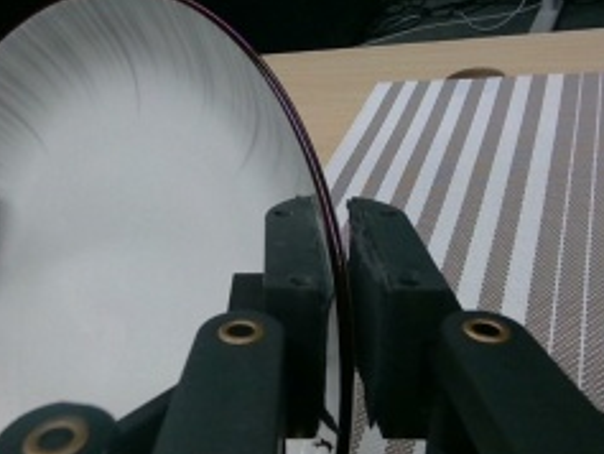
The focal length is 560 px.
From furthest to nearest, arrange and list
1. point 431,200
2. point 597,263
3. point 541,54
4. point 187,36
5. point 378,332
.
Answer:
point 541,54 > point 431,200 > point 597,263 > point 187,36 > point 378,332

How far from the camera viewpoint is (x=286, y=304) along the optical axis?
7.5cm

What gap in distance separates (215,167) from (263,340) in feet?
0.296

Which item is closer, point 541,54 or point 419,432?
point 419,432

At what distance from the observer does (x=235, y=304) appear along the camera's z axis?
0.083 metres

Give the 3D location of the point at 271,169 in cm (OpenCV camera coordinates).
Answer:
(-0.7, -1.4, 13.2)

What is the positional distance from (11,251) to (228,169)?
92 mm

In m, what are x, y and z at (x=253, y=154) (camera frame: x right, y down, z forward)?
(-0.012, -0.018, 0.137)

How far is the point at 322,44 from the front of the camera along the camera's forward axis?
199.1cm

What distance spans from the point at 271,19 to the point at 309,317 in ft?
6.093

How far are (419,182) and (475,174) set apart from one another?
0.117 feet

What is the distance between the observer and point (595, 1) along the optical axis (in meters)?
1.868

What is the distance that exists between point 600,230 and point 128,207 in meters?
0.249

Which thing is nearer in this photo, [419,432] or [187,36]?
[419,432]

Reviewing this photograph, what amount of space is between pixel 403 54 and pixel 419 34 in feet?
5.292

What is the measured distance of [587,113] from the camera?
38.0 centimetres

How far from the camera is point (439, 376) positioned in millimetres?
70

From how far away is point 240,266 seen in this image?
0.144 metres

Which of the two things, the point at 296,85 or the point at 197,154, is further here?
the point at 296,85

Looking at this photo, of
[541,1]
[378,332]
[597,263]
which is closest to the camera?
[378,332]

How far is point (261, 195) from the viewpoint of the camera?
0.137m

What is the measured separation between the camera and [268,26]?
1797 millimetres

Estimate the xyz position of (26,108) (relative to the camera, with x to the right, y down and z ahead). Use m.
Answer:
(-0.090, -0.039, 0.176)
